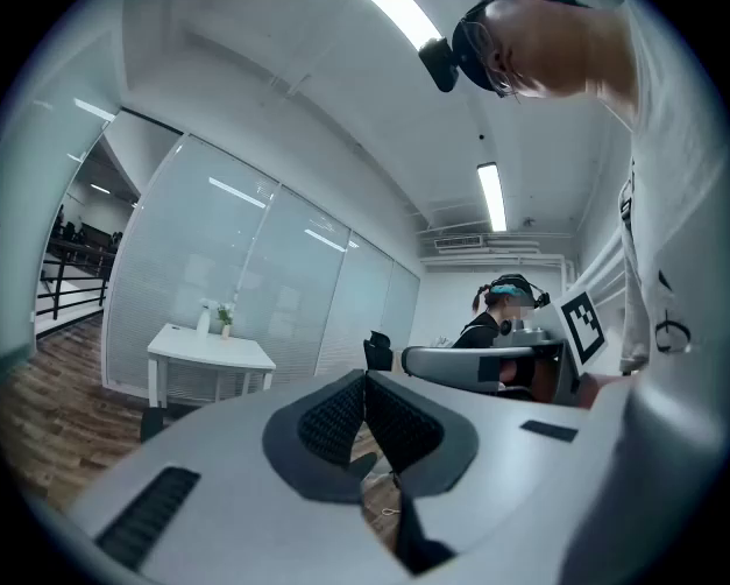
Does the white desk located at (210, 347) sit beyond the 0.5 metres mark from the camera? Return a boolean.
true

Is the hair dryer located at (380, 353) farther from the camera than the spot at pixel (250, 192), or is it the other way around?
hair dryer not visible

Which is farther out, the spot at pixel (374, 205) or the spot at pixel (318, 213)?
spot at pixel (374, 205)

hey which is further back, the spot at pixel (466, 301) or the spot at pixel (295, 307)
spot at pixel (466, 301)

